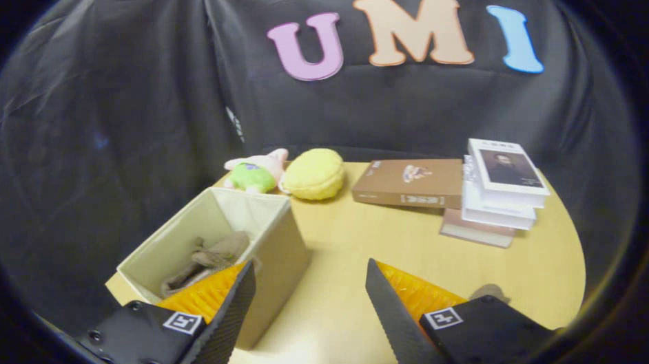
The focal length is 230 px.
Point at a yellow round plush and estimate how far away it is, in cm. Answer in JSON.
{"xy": [315, 173], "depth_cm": 56.5}
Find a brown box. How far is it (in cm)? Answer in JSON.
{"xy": [413, 182], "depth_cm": 50.1}
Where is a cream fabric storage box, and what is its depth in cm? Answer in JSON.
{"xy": [226, 210], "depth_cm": 44.6}
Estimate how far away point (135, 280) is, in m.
0.267
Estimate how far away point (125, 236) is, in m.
0.547
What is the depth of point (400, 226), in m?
0.464
